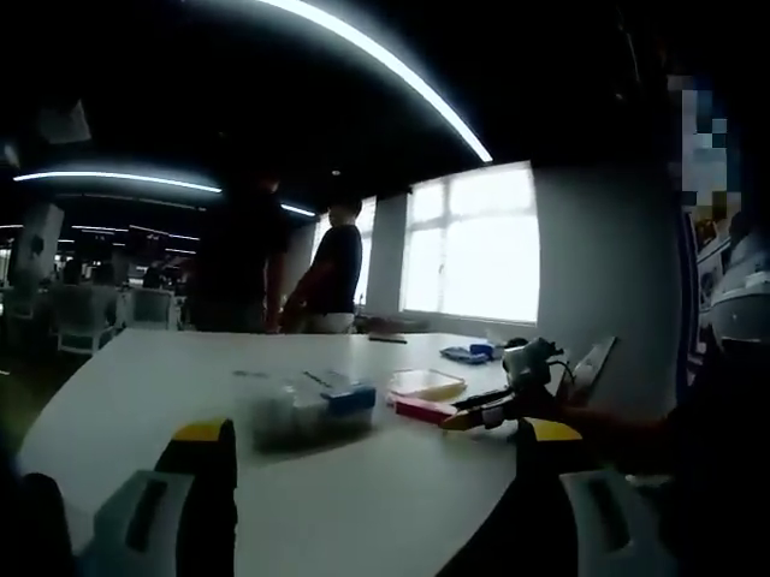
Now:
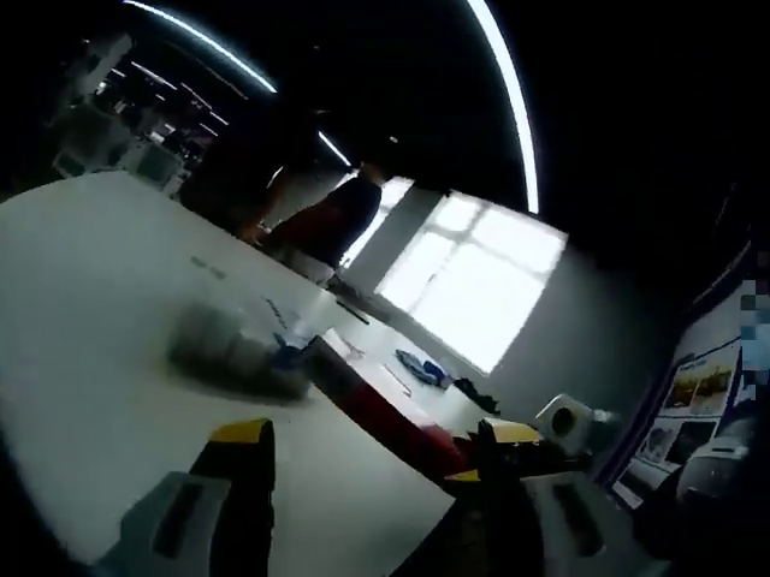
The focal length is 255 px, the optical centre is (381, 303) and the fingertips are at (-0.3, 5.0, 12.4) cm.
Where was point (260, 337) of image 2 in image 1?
[310, 401]
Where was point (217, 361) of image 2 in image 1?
[289, 434]
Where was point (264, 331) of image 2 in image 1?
[311, 396]
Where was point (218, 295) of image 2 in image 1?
[267, 388]
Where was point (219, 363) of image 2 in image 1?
[291, 435]
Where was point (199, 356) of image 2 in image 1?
[275, 438]
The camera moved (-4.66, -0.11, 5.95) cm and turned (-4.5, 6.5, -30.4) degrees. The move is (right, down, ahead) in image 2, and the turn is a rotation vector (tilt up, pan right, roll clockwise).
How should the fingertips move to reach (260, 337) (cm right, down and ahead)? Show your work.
Match in image 1: (310, 401)
Lens distortion: too large to triangulate
Estimated depth ~ 22.9 cm
Right of the camera ~ -11.9 cm
Down from the camera ~ 3.3 cm
From the fingertips = (right, down, depth) - fingertips = (-11.9, 3.3, 22.9) - (-0.3, 5.0, 12.4) = (-11.6, -1.7, 10.5) cm
Between the fingers? no
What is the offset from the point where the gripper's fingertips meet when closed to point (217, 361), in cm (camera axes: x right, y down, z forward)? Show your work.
Match in image 1: (289, 434)
Lens distortion: too large to triangulate
Estimated depth ~ 20.2 cm
Right of the camera ~ -15.7 cm
Down from the camera ~ 5.5 cm
From the fingertips = (right, down, depth) - fingertips = (-15.7, 5.5, 20.2) - (-0.3, 5.0, 12.4) = (-15.4, 0.5, 7.8) cm
Between the fingers? no
